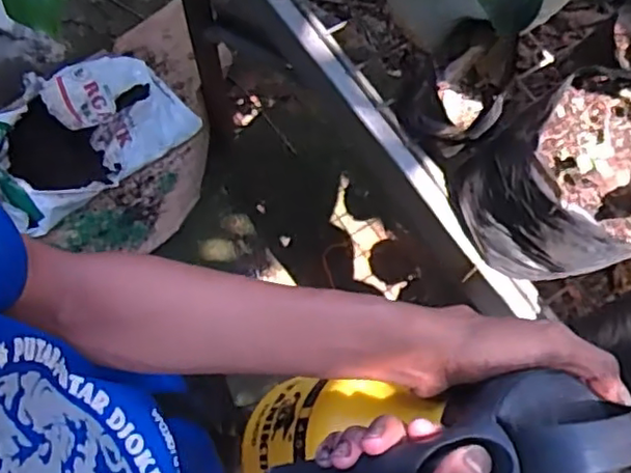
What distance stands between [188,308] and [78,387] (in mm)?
85

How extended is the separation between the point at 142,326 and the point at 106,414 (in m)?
0.063

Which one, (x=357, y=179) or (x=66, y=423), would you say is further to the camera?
(x=357, y=179)

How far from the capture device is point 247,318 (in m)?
0.369

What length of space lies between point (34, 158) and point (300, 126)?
0.595 meters

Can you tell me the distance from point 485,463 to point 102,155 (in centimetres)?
125.8

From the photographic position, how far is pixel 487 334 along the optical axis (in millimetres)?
339

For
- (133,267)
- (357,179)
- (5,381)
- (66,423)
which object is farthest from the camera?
(357,179)

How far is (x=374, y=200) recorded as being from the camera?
1432 mm

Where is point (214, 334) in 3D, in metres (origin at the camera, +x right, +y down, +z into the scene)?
(-0.059, 0.057, 0.372)

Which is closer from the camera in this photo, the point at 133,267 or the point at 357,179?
the point at 133,267

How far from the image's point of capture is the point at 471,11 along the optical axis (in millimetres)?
576

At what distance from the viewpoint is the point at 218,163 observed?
57.55 inches

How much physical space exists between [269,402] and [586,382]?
0.235 meters

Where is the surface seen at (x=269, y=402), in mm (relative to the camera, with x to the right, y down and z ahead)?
(-35, 126, 485)

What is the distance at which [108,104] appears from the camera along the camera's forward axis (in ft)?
4.621

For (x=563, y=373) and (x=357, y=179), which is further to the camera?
(x=357, y=179)

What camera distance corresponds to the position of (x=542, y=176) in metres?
0.491

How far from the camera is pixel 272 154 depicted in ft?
4.816

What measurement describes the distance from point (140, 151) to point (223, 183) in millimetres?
197

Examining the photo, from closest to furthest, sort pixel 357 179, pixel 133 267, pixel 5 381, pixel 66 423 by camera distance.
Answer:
pixel 5 381 → pixel 66 423 → pixel 133 267 → pixel 357 179

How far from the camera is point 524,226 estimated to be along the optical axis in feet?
1.752

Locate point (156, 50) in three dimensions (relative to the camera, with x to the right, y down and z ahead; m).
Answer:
(-0.375, -0.438, 1.495)
